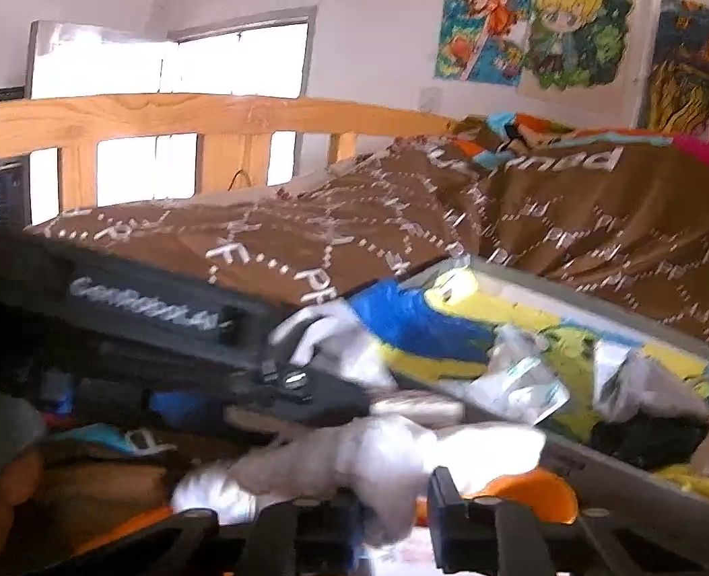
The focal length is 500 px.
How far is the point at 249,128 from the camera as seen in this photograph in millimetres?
634

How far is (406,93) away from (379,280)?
1088 mm

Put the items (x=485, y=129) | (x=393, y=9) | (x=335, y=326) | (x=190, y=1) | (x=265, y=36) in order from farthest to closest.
(x=190, y=1), (x=265, y=36), (x=393, y=9), (x=485, y=129), (x=335, y=326)

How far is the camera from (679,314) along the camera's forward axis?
1.510ft

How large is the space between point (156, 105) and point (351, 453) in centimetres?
51.3

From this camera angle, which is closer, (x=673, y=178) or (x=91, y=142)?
(x=91, y=142)

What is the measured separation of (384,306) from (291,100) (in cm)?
42.8

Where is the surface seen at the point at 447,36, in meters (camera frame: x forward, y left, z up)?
(1.226, -0.236, 0.698)

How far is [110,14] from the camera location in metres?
1.952

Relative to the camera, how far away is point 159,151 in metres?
1.987

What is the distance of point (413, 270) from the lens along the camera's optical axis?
46.1cm

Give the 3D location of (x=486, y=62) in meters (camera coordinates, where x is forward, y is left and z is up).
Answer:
(1.178, -0.327, 0.598)

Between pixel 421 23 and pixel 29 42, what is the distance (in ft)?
3.955

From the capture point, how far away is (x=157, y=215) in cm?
41.9

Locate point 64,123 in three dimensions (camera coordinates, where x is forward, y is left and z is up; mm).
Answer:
(430, 297, 177)

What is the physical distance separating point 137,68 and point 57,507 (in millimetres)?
2155

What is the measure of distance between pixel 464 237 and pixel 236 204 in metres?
0.257

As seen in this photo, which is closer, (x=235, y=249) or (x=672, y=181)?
(x=235, y=249)

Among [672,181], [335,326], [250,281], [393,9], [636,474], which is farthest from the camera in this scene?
[393,9]

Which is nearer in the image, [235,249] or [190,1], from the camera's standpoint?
[235,249]

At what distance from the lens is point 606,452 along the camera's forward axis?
10.15 inches

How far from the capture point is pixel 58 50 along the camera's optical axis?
132.6 centimetres

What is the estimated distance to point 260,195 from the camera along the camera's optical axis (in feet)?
1.979
